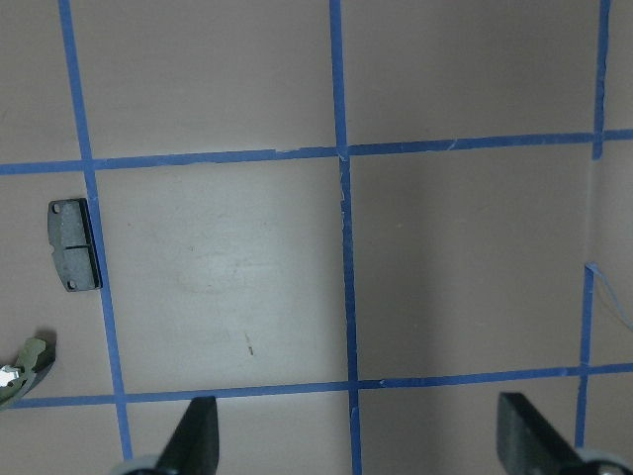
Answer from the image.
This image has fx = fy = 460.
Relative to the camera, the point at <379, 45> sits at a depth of 0.416 metres.
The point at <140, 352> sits 0.466 metres from the camera.
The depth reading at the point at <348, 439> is 0.488 metres.
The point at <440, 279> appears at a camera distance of 0.457 metres.
